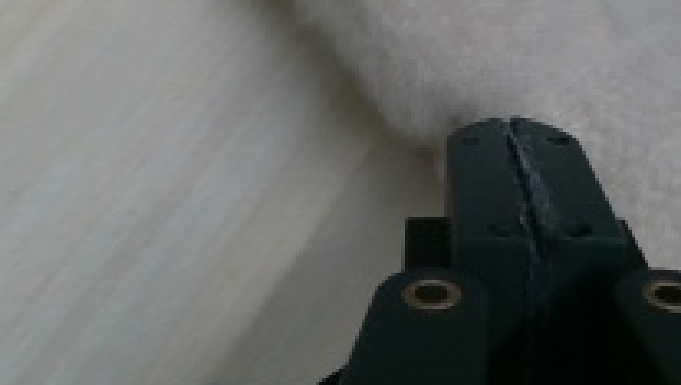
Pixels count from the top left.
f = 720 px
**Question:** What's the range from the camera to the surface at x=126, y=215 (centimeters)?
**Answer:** 12.5 centimeters

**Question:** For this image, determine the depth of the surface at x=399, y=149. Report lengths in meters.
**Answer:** 0.124 meters

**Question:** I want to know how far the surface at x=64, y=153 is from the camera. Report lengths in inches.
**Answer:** 5.0 inches

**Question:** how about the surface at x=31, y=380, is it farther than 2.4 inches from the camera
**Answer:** yep

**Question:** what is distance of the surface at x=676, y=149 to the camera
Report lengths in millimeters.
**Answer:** 99 millimeters

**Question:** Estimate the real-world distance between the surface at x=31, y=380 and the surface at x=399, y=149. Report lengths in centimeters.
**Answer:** 6.7 centimeters

